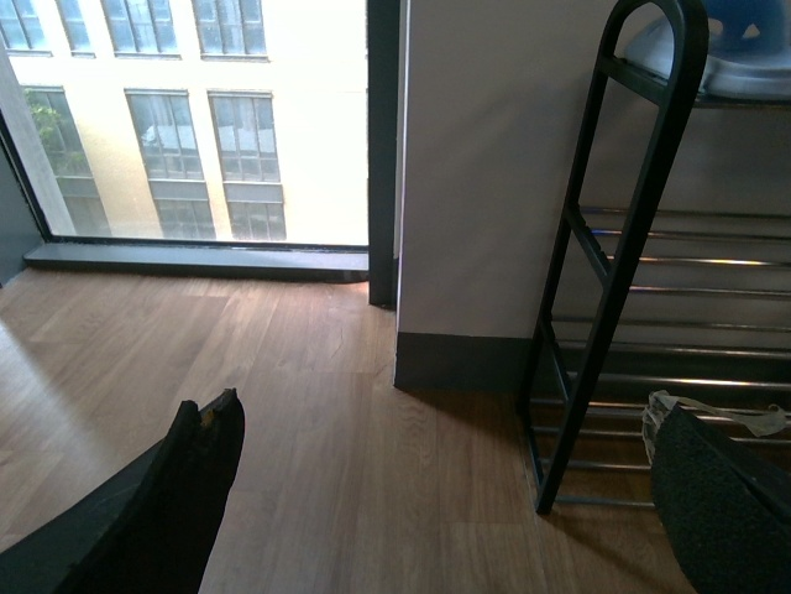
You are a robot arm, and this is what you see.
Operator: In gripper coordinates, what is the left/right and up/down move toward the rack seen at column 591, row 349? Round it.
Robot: right 19 cm; down 21 cm
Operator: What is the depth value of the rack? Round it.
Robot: 49 cm
